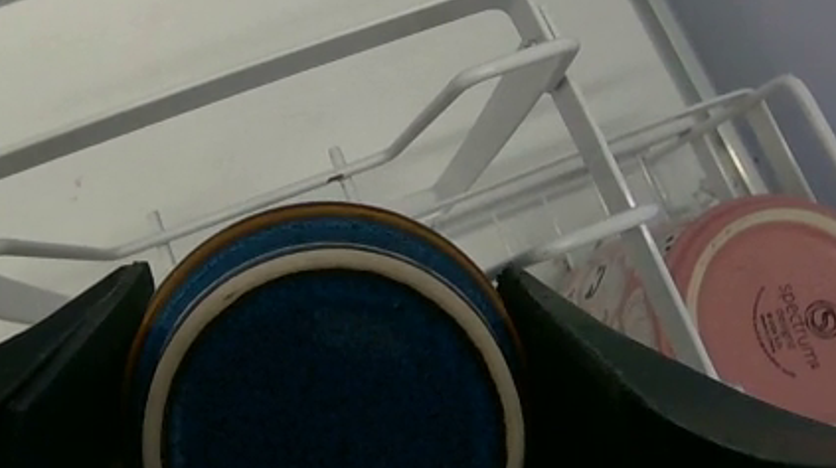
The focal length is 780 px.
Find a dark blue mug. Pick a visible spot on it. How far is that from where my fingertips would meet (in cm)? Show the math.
Where the fingertips would meet: pixel (322, 263), depth ≈ 14.9 cm
Dark blue mug: pixel (325, 374), depth ≈ 10.1 cm
Ahead = object depth − fingertip depth = 10.1 − 14.9 = -4.8 cm
Right of the fingertips ≈ 0.1 cm
Down from the fingertips ≈ 0.9 cm
Total distance = √(ahead² + right² + down²) = √((-4.8)² + 0.1² + 0.9²) = 4.9 cm
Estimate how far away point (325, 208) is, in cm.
11.4
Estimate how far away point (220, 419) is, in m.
0.100
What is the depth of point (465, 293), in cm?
10.6
